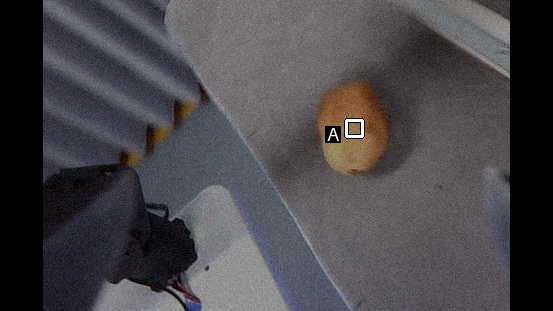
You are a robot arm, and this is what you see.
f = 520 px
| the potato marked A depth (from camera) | 45.6cm |
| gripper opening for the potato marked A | 6.3cm |
